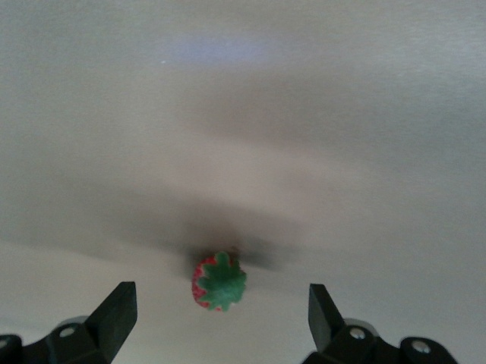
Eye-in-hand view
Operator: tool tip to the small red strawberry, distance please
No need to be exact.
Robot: roughly 1 cm
